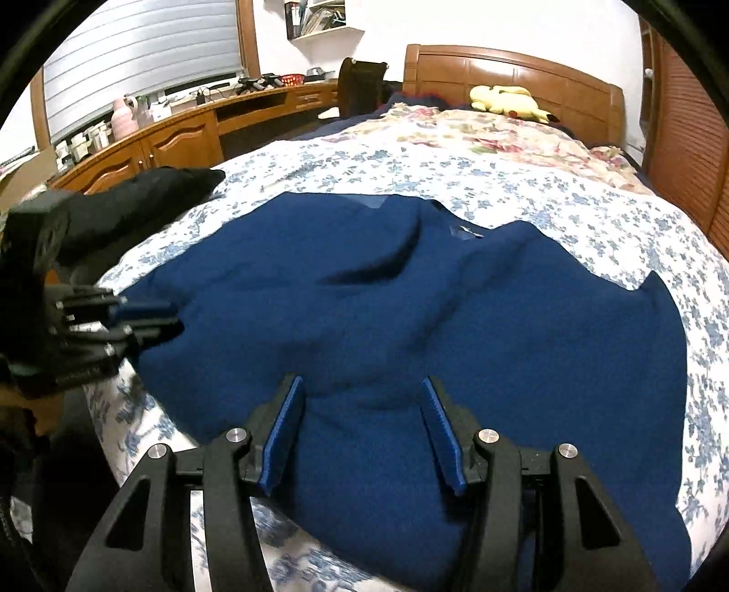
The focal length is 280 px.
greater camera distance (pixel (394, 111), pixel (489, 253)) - Pixel (394, 111).
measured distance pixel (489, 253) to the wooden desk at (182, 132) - 50 inches.
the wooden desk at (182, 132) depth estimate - 33 inches.
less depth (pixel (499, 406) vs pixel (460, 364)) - Pixel (499, 406).
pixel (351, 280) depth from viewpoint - 8 inches.
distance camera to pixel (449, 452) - 3 inches.
